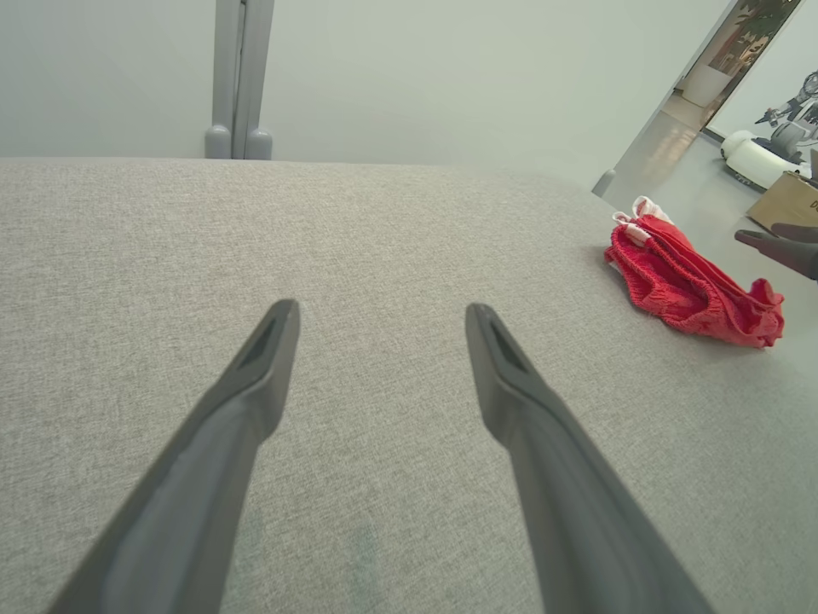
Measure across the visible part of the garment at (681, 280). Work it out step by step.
Real size ≈ 19.2 cm
Edges: (611, 231), (773, 344)
Size in pixels = √((773 - 611)² + (344 - 231)²) = 198 px
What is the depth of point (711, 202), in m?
2.155
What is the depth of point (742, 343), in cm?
36.7
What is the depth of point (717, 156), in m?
2.998
